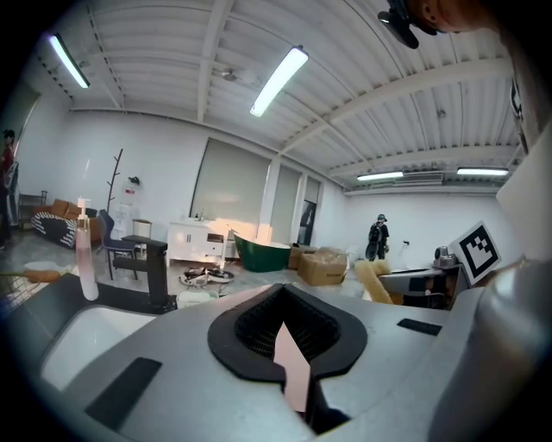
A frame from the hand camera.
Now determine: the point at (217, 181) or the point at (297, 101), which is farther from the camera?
As for the point at (217, 181) and the point at (297, 101), the farther away is the point at (217, 181).

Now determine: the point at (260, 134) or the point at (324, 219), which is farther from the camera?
As for the point at (260, 134) and the point at (324, 219), the farther away is the point at (324, 219).

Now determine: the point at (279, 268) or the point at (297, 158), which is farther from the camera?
As for the point at (279, 268) and the point at (297, 158), the farther away is the point at (297, 158).

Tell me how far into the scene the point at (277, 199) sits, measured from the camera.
Relative to the camera, the point at (277, 199) sits at a depth of 3.32 m.

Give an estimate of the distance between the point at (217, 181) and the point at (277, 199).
The distance from the point at (217, 181) to the point at (277, 199) is 1.49 m.

